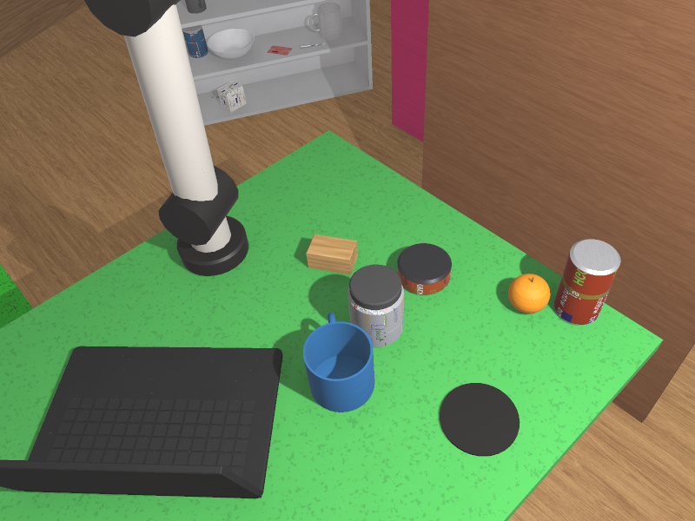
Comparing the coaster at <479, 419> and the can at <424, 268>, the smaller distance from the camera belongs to the coaster.
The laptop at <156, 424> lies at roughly 823 mm from the camera.
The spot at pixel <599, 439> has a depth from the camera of 1482 mm.
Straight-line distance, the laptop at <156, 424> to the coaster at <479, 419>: 433 mm.
